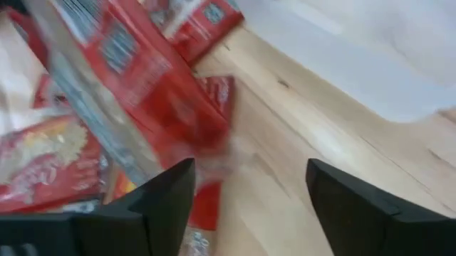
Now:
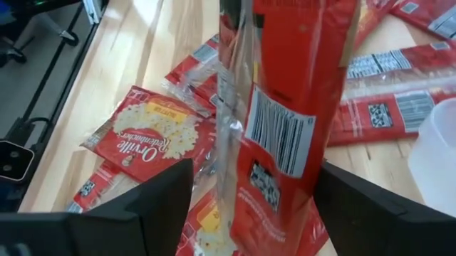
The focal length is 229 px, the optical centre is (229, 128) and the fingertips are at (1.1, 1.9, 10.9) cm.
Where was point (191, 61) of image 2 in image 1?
[45, 77]
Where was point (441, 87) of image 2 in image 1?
out of view
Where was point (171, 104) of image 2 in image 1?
[48, 123]
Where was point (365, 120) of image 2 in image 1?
[206, 23]
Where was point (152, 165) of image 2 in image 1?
[58, 181]
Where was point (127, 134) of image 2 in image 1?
[17, 177]
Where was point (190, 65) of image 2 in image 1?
[46, 81]
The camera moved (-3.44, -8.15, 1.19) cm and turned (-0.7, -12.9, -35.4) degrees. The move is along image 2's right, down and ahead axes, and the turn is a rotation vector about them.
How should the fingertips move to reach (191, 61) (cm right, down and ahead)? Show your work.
In image 1: (45, 77)
Lens distortion: small
With the camera's turn undone = (45, 77) rotated by (0.7, 12.9, 35.4) degrees = (169, 8)
Parallax in y = 8 − 61 = -53 px
Pixels from centre = 8 − 128 = -120 px
Depth = (focal length × move down − pixels from centre × move ahead) / parallax = (229 × (-8.15) − (-120) × 1.19) / (-53) = (-1866.35 − (-142.8)) / (-53) = -1723.55 / (-53) = 32.5 cm
Right of the camera = (x − centre x) × depth / focal length = (191 − 229) × 32.5 / 229 = -5.4 cm
Down from the camera = (y − centre y) × depth / focal length = (61 − 128) × 32.5 / 229 = -9.5 cm
From the fingertips = (right, down, depth) − fingertips = (-5.4, -9.5, 32.5) − (1.1, 1.9, 10.9) = (-6.5, -11.4, 21.6) cm
If I closed now, would that point be between the fingertips? no
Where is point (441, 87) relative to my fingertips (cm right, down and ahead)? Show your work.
In image 1: out of view, so can't triangulate
Depth ≈ 21.2 cm
Right of the camera ≈ 19.8 cm
Down from the camera ≈ -3.9 cm
From the fingertips = (right, down, depth) − fingertips = (19.8, -3.9, 21.2) − (1.1, 1.9, 10.9) = (18.7, -5.8, 10.3) cm
If I closed now, would that point be between the fingertips? no
